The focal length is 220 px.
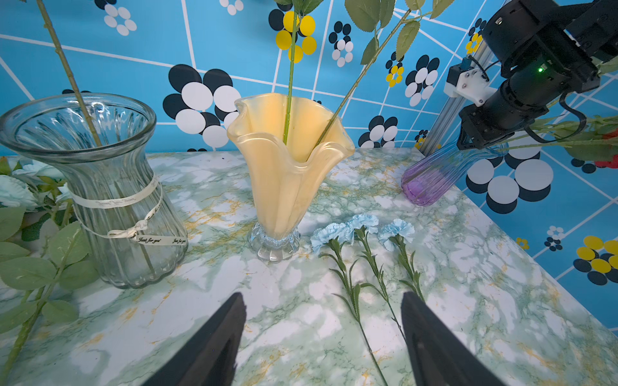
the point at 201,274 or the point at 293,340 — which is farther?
the point at 201,274

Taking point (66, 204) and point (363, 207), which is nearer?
point (66, 204)

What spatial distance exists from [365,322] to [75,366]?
0.347 metres

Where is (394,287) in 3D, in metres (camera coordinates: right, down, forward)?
(0.135, 0.180, 0.389)

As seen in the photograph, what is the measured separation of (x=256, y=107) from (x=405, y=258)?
1.187ft

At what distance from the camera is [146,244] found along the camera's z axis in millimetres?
248

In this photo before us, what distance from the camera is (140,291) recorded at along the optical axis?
0.292 m

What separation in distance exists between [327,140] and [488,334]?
413mm

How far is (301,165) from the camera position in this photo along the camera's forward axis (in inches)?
8.46

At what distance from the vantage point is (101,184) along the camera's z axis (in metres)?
0.198

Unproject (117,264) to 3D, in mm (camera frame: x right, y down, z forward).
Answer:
(-238, 91, 254)

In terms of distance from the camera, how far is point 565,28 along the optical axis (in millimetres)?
248

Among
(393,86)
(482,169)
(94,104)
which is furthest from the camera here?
(482,169)

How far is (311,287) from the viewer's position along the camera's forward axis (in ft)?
1.157

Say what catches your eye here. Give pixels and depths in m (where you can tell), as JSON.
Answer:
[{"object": "yellow vase", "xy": [287, 174], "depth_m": 0.226}, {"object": "clear ribbed vase", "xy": [110, 200]}]

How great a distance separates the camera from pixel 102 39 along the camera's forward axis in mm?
345

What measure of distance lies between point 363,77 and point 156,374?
618mm

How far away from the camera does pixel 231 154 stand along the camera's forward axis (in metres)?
0.544
